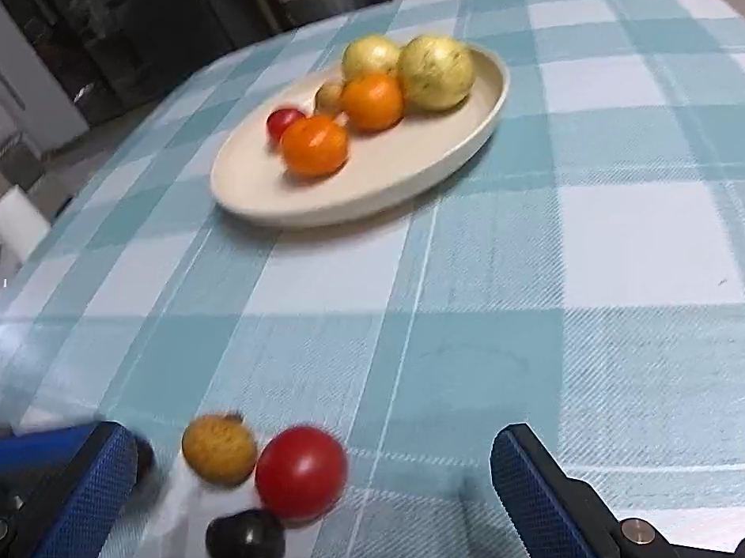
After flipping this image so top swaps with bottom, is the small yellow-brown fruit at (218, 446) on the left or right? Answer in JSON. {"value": "left"}
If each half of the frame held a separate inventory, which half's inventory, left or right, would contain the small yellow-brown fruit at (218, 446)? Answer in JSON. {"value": "left"}
